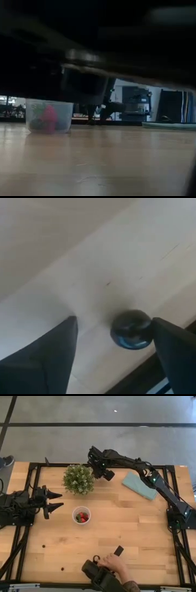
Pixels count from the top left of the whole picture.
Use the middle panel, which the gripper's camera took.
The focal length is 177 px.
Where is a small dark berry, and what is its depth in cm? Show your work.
Position in the image: (131, 329)
Opposite edges: (110, 329), (151, 329)
Size in pixels = 151 - 110 = 41 px
True size ≈ 2.2 cm
Depth = focal length · true size / size in pixels = 177 · 2.2 / 41 = 9.5 cm
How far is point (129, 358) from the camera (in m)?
0.11
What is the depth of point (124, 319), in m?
0.10
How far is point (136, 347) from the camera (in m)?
0.09
